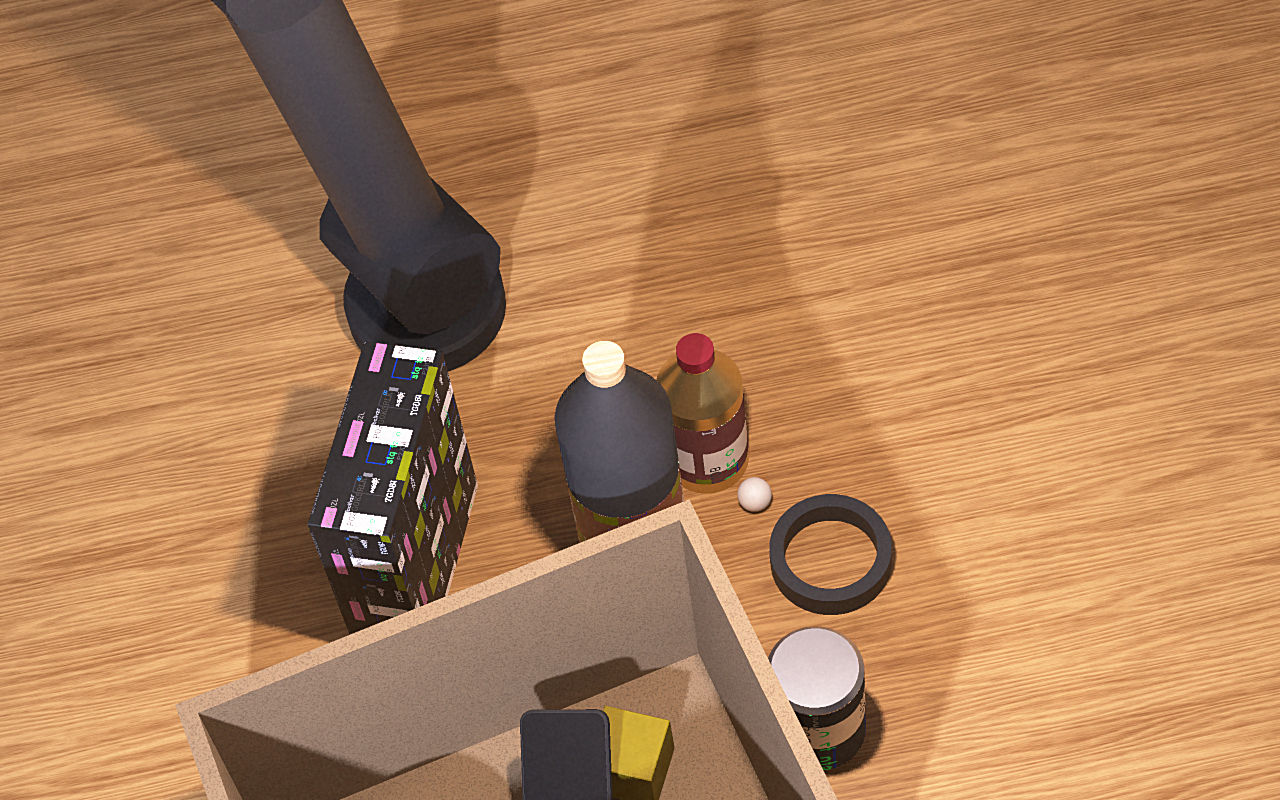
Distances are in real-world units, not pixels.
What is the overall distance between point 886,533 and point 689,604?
19.2 cm

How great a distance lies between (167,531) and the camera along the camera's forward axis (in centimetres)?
223.9

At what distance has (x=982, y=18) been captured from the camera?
2.460 meters

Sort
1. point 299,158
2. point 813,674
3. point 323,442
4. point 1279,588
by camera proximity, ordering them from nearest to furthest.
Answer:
point 813,674, point 1279,588, point 323,442, point 299,158

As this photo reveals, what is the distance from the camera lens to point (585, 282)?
2.339 meters

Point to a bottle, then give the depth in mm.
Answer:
[616,443], 1956 mm

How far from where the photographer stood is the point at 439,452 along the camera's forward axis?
6.872 ft

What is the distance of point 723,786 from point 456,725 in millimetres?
213

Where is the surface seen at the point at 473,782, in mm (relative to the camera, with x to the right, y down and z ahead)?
(-131, 300, 2090)

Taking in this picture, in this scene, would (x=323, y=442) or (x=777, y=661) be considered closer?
(x=777, y=661)

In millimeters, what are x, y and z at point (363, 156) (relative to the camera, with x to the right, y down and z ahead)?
(-214, -188, 2058)

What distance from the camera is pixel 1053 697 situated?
2.091 m

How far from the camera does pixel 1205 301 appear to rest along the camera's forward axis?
7.466 feet

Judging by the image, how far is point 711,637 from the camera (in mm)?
2025

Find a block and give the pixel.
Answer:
(638,754)

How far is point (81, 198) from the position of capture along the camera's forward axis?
2435mm

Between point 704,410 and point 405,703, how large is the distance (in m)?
0.334

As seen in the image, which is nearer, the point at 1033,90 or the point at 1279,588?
the point at 1279,588

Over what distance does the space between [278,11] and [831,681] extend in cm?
63.8
